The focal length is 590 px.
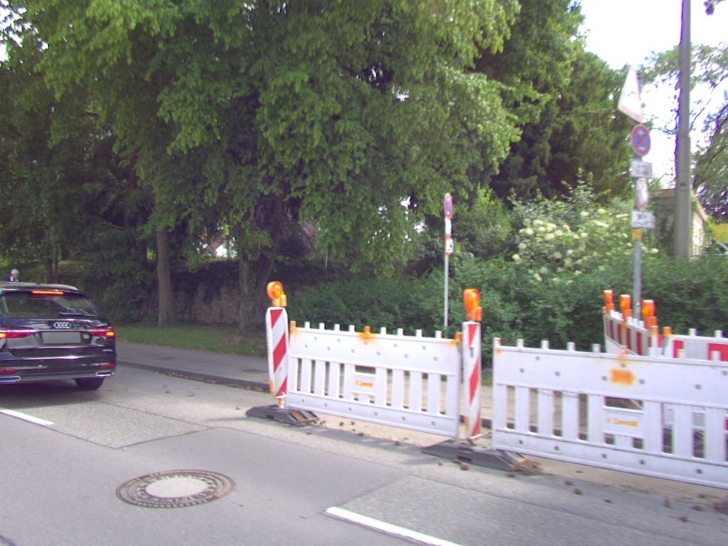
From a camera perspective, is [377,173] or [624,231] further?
[377,173]

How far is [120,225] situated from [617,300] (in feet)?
54.2

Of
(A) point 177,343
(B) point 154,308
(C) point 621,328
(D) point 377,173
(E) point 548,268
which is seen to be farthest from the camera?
(B) point 154,308

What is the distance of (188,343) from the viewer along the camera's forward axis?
13.4 metres

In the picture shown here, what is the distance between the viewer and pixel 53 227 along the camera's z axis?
20.4 metres

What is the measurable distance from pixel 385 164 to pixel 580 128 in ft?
54.0

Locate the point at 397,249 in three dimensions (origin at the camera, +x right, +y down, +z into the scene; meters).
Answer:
(0.67, -0.47, 12.17)

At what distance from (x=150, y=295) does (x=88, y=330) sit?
11886mm

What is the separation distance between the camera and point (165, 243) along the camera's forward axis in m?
16.9

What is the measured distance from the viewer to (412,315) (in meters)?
10.6

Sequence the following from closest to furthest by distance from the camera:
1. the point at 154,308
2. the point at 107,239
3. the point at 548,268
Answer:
1. the point at 548,268
2. the point at 107,239
3. the point at 154,308

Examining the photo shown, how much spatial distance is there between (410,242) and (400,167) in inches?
60.5

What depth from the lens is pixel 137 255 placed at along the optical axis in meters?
17.2

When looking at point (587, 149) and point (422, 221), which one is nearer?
point (422, 221)

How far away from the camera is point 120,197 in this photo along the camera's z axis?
1788 centimetres

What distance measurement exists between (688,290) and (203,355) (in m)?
8.37

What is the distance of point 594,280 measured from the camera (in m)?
9.58

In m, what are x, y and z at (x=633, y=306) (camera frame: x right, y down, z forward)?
(3.33, 0.41, 7.81)

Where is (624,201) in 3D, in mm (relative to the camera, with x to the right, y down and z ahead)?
(6707, -1806, 16163)

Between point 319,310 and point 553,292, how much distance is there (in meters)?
4.21

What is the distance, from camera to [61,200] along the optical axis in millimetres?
18159

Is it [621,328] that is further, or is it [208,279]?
[208,279]

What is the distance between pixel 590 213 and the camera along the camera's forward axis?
37.4 feet
